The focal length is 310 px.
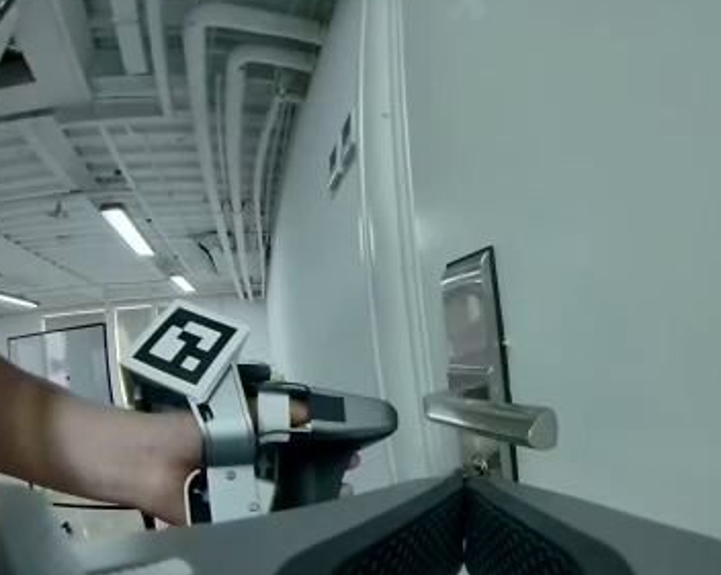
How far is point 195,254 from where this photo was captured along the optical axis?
3355 millimetres

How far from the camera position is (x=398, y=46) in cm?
41.3

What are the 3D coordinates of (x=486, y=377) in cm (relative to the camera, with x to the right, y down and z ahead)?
(10.1, 7.4, 23.1)

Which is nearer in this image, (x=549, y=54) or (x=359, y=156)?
(x=549, y=54)

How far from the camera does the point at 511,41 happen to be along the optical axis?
0.209 metres

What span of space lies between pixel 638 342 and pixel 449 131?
10.46 inches

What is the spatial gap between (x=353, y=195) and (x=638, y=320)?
0.524 meters

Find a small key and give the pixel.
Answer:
[468,469]

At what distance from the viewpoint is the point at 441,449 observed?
0.995ft

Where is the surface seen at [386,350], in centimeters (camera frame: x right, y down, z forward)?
(3.1, 8.1, 39.4)

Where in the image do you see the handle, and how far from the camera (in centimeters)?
(494, 420), 15.2 centimeters

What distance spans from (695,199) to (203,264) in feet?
13.222

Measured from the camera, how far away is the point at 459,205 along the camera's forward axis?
0.912ft

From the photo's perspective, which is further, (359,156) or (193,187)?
(193,187)

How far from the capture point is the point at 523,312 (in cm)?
20.3

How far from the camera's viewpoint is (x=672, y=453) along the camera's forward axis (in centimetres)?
9.1

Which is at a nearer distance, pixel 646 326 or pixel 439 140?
pixel 646 326

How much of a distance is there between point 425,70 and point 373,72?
0.448 feet

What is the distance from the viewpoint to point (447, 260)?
0.975ft
